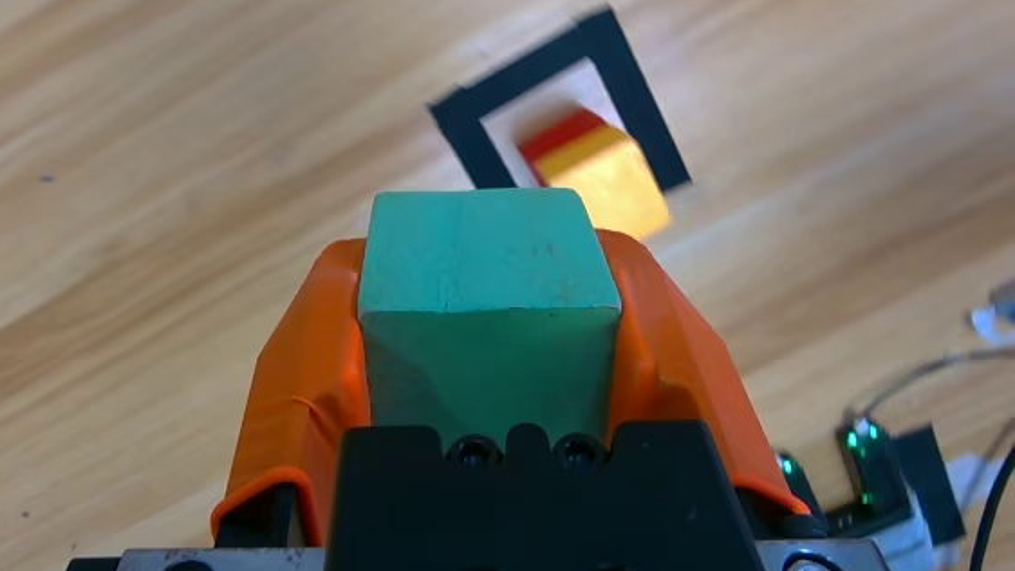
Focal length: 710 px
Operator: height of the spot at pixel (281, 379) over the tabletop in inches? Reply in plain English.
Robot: It's 10.5 inches up.
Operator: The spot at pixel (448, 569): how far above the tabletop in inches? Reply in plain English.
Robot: It's 12.0 inches up.
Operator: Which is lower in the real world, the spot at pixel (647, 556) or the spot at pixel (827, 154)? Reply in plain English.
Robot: The spot at pixel (827, 154) is lower.
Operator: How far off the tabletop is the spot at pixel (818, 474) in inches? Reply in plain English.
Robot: It's 0.0 inches up.
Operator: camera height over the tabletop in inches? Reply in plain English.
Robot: It's 14.2 inches up.
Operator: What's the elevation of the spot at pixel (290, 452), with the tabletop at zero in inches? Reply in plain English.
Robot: It's 11.1 inches up.
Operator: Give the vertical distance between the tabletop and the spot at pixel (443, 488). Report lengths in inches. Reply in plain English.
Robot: It's 11.7 inches up.
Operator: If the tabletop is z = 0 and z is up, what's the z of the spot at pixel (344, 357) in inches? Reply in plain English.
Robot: It's 10.4 inches up.
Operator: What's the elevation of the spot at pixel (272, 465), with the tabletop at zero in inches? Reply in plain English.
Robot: It's 11.1 inches up.
